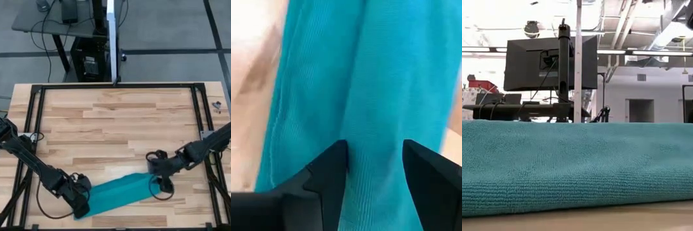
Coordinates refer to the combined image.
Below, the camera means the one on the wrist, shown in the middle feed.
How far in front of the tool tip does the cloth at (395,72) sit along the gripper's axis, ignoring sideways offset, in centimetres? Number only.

2.1

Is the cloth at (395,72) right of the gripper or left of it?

right

